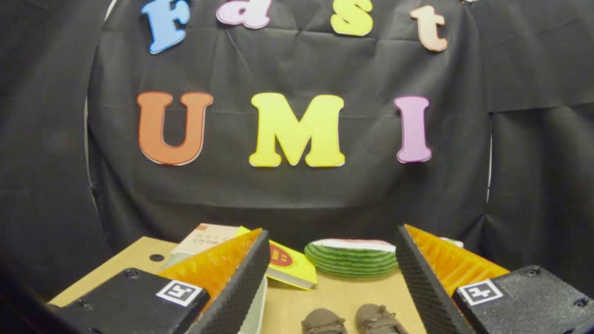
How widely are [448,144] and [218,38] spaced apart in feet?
3.604

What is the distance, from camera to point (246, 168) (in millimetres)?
925

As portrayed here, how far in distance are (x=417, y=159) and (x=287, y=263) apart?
660mm

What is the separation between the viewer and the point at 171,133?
35.95 inches

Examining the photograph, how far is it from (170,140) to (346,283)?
85.5 cm

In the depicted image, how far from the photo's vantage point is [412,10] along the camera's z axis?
2.817 feet

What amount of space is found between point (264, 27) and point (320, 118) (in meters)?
0.495

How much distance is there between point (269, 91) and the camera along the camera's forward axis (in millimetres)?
908

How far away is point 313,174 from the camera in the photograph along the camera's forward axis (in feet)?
3.063

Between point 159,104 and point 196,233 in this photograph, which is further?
point 159,104

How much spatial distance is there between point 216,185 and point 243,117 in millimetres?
312

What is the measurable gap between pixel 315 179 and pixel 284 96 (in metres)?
0.374

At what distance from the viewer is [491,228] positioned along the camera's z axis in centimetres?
87.6

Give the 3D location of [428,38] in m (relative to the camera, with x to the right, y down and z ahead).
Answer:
(0.575, -0.635, 0.868)

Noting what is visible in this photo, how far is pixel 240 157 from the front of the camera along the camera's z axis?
3.029 ft

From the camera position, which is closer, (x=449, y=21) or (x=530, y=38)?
(x=530, y=38)

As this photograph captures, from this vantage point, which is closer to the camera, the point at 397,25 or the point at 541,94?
the point at 541,94

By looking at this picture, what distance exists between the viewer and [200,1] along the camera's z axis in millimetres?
862

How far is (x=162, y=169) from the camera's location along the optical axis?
91.3 cm

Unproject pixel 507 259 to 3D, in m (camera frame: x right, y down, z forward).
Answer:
(0.867, 0.536, 0.740)

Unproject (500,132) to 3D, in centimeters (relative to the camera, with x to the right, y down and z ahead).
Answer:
(89.1, -13.3, 84.0)
